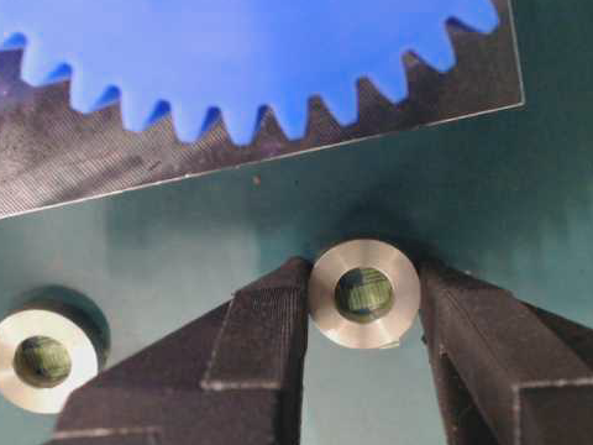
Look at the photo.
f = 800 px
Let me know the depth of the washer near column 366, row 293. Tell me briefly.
Depth: 6.7 in.
